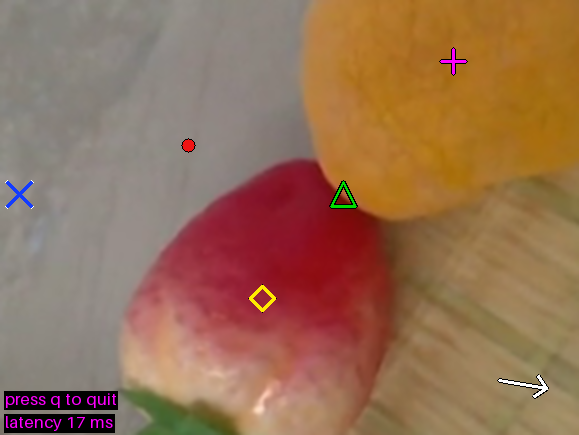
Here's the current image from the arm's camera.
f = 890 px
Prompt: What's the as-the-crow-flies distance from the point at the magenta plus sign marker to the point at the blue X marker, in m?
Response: About 0.201m

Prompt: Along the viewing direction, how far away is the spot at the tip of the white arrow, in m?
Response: About 0.206m

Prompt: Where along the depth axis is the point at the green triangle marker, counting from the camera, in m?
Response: About 0.196m

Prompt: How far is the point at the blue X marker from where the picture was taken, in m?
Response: About 0.321m

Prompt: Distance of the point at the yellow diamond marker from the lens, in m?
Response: About 0.187m

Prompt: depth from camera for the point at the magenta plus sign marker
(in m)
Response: About 0.169m

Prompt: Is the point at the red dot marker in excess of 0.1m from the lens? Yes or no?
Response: Yes

